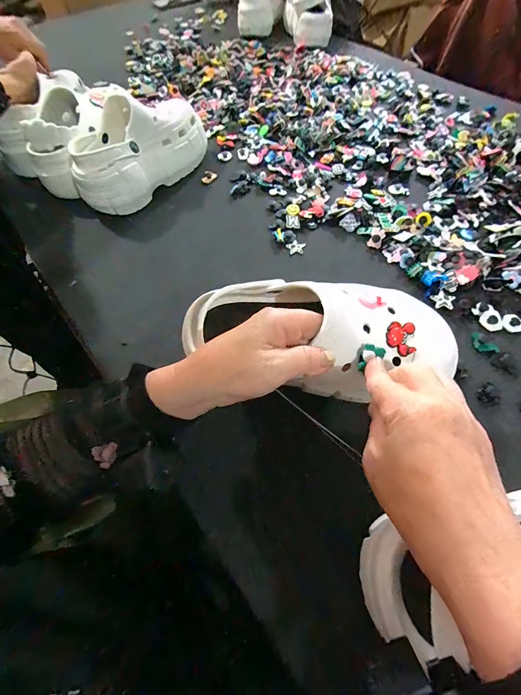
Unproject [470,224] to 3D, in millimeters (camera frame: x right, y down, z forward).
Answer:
(319, -188, 467)

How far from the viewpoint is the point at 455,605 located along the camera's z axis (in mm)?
138

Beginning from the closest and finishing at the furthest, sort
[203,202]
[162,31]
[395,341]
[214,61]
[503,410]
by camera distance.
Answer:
[395,341] < [503,410] < [203,202] < [214,61] < [162,31]

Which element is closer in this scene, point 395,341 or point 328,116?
point 395,341

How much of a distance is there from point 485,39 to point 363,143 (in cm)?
100.5

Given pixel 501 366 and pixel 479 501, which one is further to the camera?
pixel 501 366

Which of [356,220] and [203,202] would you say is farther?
[203,202]

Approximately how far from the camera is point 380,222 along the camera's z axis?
0.458 m

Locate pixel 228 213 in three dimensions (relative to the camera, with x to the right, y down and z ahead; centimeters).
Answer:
(-5.3, -22.5, 50.9)

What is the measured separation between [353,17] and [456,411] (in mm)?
1385

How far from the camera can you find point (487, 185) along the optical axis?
1.613ft

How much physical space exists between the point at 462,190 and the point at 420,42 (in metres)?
1.087

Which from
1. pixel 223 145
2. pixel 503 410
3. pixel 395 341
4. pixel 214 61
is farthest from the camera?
pixel 214 61

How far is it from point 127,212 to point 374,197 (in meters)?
0.398

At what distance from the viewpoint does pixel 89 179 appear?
17.13 inches

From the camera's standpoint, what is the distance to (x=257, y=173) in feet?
1.763

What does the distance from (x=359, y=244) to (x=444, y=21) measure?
4.050ft

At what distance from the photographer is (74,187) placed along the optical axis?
0.488 meters

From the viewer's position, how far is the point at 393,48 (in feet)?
6.151

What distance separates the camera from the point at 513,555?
0.139 meters

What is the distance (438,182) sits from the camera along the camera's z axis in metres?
0.516

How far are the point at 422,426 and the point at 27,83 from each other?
81.2 centimetres

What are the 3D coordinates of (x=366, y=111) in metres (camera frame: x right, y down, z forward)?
(0.221, -0.492, 0.636)
